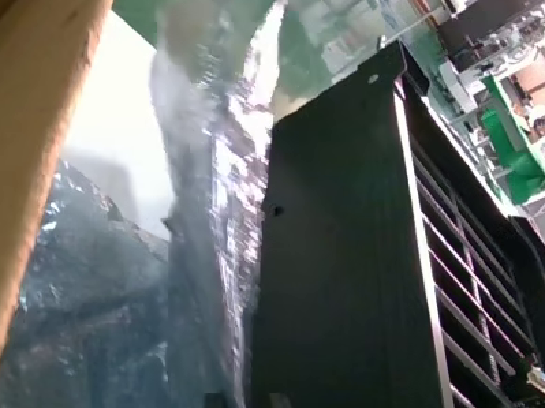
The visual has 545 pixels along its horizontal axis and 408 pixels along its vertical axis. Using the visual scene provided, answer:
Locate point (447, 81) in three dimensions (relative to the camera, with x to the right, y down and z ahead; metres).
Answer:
(2.058, -1.451, 6.543)

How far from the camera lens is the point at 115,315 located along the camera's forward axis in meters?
0.298

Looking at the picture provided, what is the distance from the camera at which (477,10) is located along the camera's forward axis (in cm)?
719.8

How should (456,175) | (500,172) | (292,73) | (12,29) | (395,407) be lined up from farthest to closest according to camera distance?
1. (500,172)
2. (292,73)
3. (456,175)
4. (395,407)
5. (12,29)

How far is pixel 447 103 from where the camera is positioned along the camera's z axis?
6428 millimetres

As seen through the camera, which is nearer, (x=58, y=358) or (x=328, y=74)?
(x=58, y=358)

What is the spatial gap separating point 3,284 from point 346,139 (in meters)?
0.367

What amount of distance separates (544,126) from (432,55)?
1.632 metres

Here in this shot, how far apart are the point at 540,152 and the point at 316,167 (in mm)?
5532

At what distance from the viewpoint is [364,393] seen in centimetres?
27.1

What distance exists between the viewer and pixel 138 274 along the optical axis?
32.6 cm

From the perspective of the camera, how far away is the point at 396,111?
42.0 cm

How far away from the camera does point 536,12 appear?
6.607m

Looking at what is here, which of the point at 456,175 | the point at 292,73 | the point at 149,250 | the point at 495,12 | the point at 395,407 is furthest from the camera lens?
the point at 495,12

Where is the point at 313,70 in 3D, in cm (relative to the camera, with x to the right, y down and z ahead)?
(24.3, -80.7, 328.9)

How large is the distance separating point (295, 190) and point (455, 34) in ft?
24.694

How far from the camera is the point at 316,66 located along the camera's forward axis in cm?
337.3

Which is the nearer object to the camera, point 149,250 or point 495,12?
point 149,250

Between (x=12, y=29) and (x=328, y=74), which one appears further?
(x=328, y=74)

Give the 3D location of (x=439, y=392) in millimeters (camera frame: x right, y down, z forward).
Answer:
(75, 86, 247)

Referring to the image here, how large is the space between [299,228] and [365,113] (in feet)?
0.378

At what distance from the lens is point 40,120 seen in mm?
124

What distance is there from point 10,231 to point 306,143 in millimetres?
390
